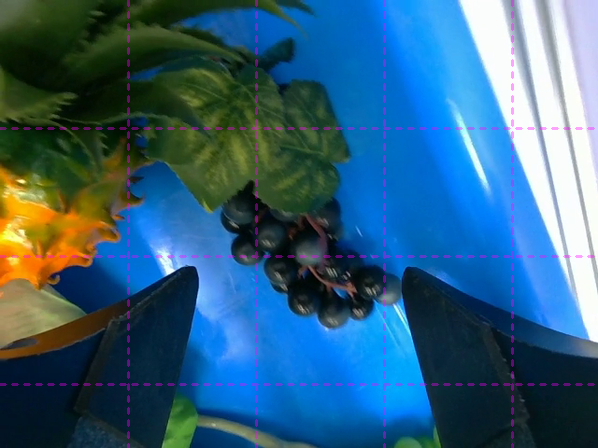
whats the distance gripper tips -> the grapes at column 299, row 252 3.2cm
